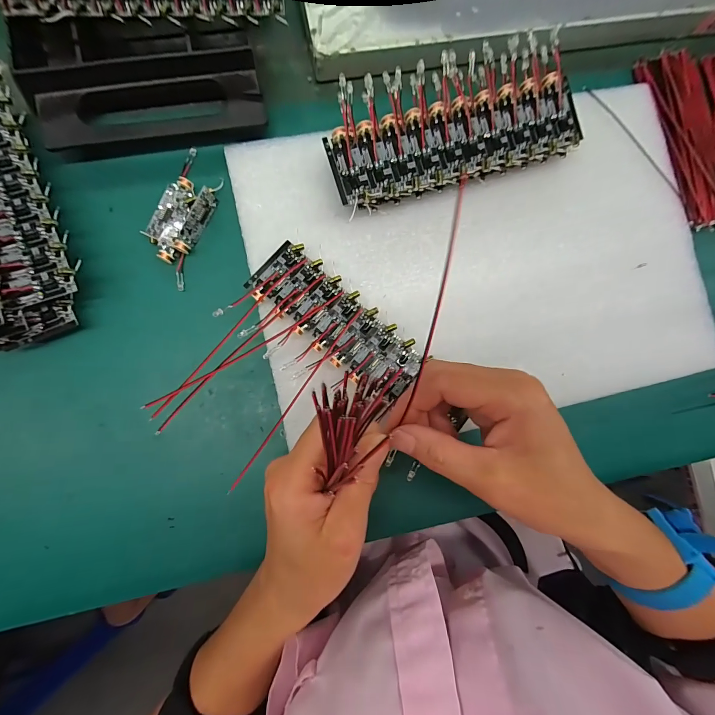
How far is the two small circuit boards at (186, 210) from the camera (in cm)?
22.3
